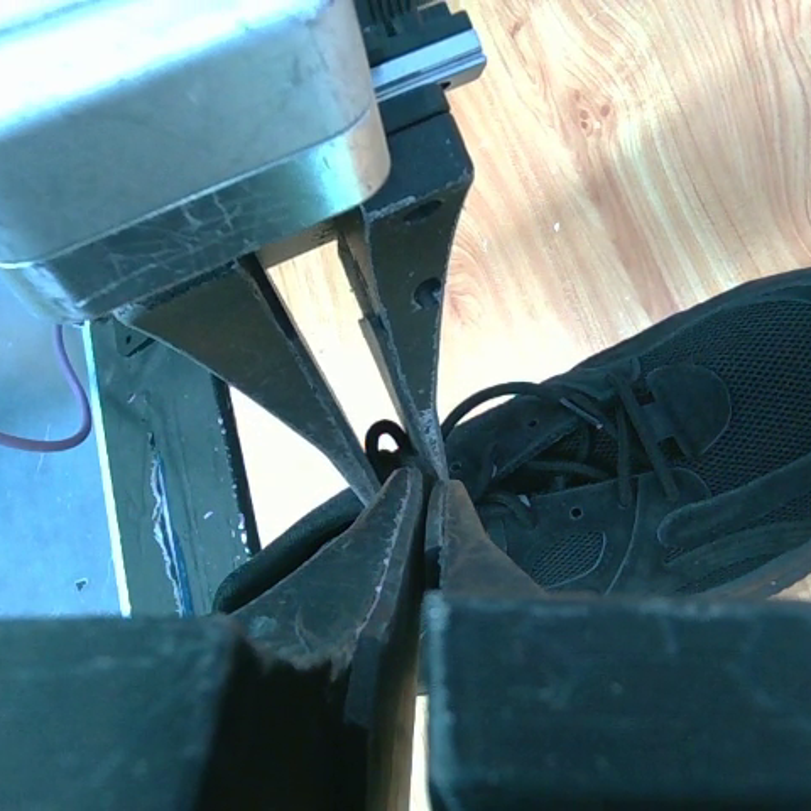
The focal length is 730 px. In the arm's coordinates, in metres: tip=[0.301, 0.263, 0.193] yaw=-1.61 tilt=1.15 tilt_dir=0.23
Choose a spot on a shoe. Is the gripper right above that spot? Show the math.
Shoe: at (681, 472)
Where the gripper would land: (599, 508)
Gap right in the picture ~ 0.025 m
Gap up in the picture ~ 0.011 m
Picture right, in the arm's axes = (cos(yaw), sin(yaw)) = (cos(-1.61), sin(-1.61)) = (-0.039, -0.999)
Picture up, in the arm's axes = (-sin(yaw), cos(yaw)) = (0.999, -0.039)
Move = gap right * picture right + gap up * picture up = 0.025 * (-0.039, -0.999) + 0.011 * (0.999, -0.039) = (0.010, -0.025) m
Goal = tip + move = (0.301, 0.263) + (0.010, -0.025) = (0.311, 0.238) m
Length of the move = sqrt(0.010**2 + (-0.025)**2) = 0.027 m
Lined up (within 0.02 m)? 0.027 >= 0.02, so no
